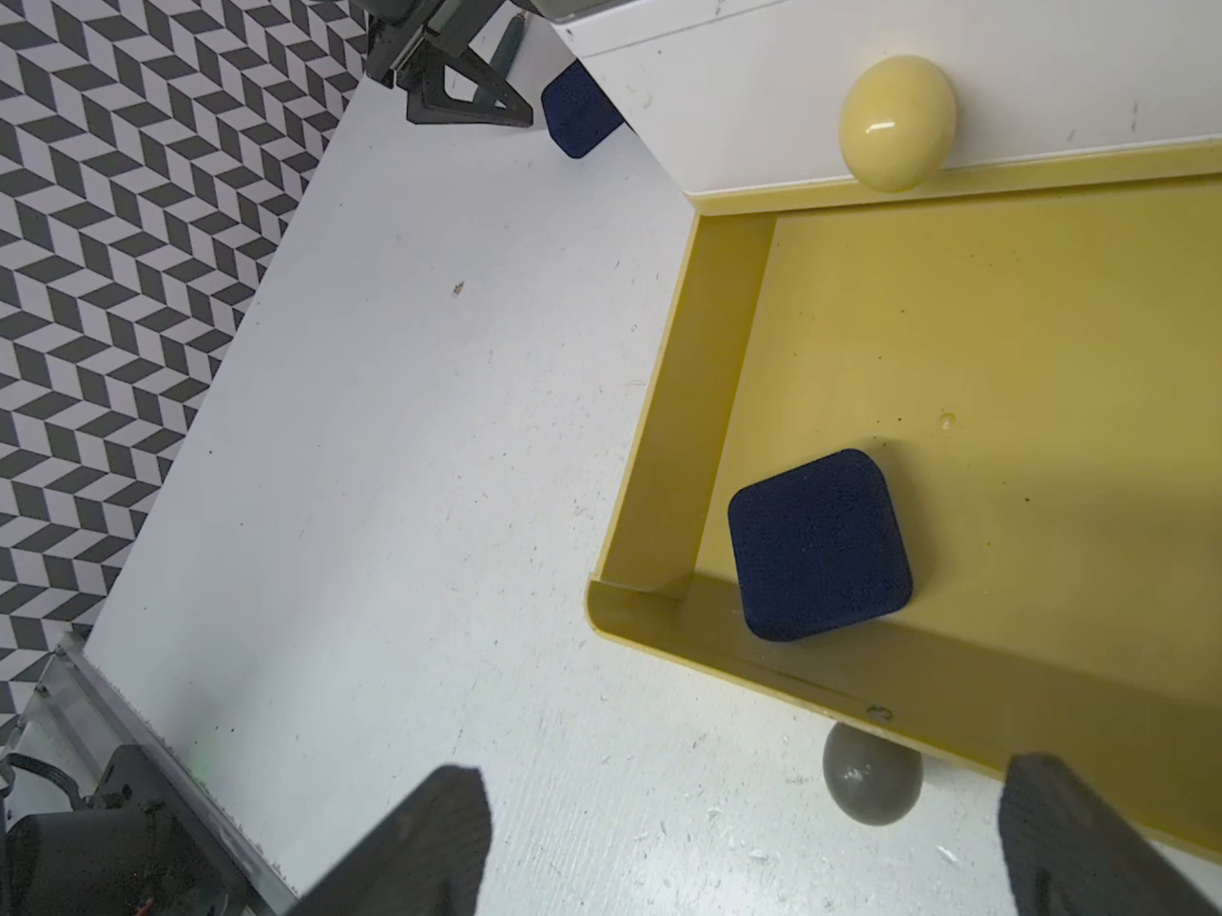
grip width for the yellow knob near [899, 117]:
2.7 cm
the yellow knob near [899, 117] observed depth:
15.1 cm
